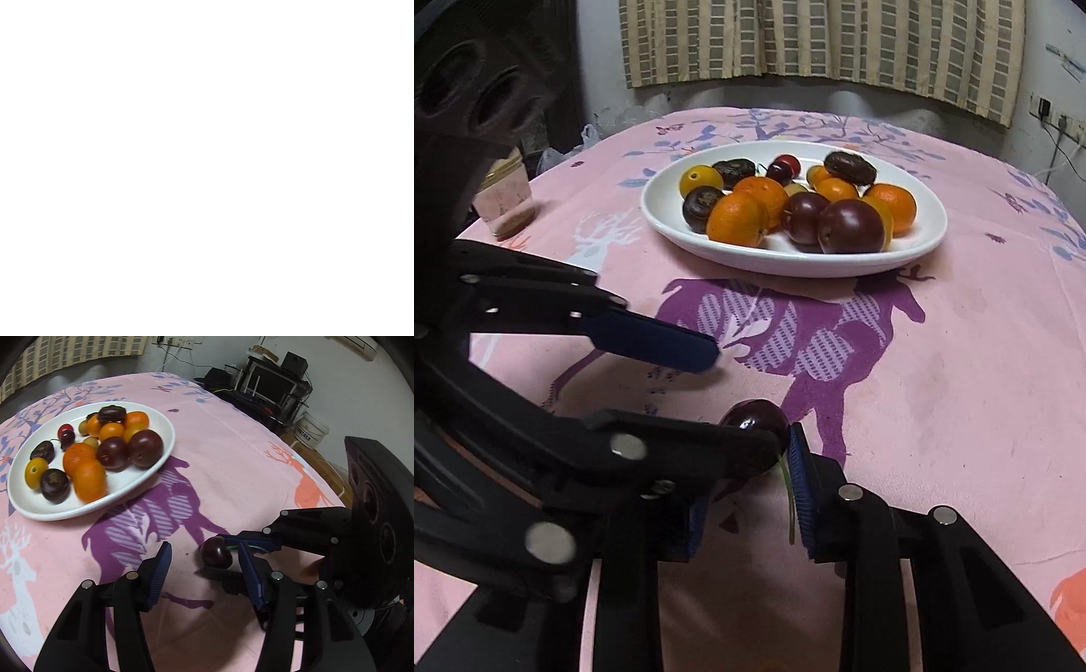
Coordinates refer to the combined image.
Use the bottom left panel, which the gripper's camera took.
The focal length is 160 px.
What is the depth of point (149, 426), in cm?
22.3
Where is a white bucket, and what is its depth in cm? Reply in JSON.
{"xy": [312, 429], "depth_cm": 91.7}
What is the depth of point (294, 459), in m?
0.325
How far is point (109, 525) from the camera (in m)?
0.132
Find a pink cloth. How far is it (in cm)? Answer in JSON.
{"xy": [233, 460], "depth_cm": 24.6}
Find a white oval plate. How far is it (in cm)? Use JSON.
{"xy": [160, 457], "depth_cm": 16.2}
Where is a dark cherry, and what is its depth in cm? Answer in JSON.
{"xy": [216, 552], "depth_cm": 12.3}
